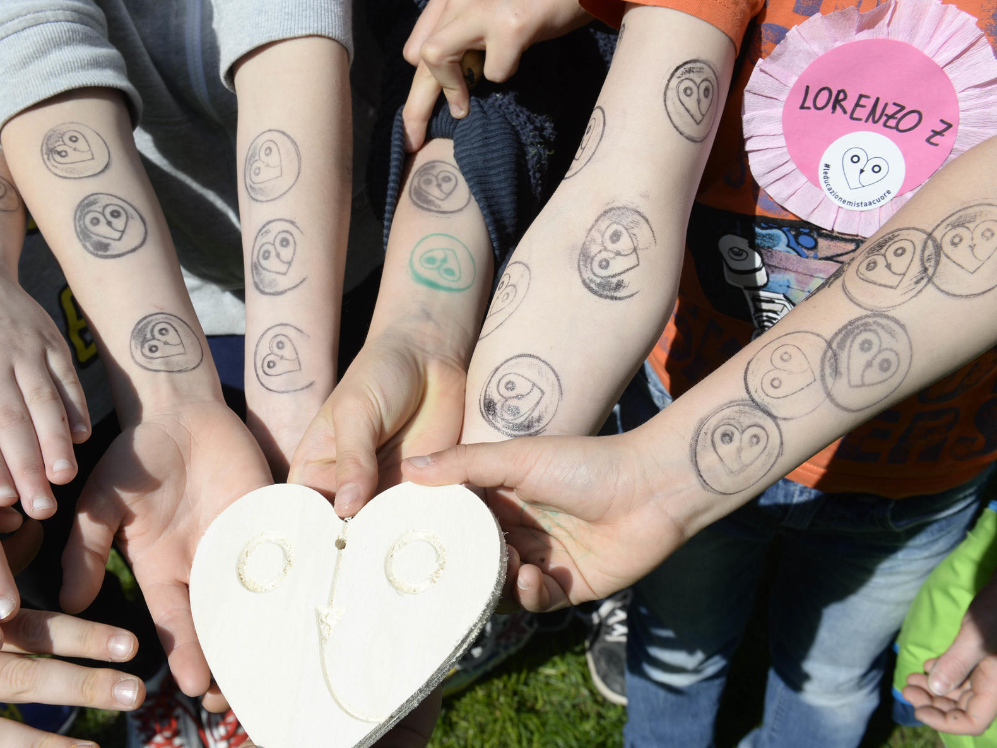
### Please tell me the depth of the sneaker at x=609, y=647 as seen from the camera. Answer in cm. A rough figure will do. Return JSON.
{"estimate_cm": 82}

### The pink rosette badge is how far from the camera? Answer in cm. A rough figure will do. Return JSON.
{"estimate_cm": 44}

### Would you say point x=24, y=113 is behind the wooden heart cutout, depth-wise, from the camera's view? Return JSON.
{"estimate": true}

### How far is point x=580, y=343 from me, looking through this camera? Answer in cm. A rough figure will do. Return JSON.
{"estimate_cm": 46}

### How far is it from the pink rosette badge at x=871, y=109 over to the wooden heart cutout at x=341, y=610? Answer in cm. A rough figure will do. Return JSON.
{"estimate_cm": 36}

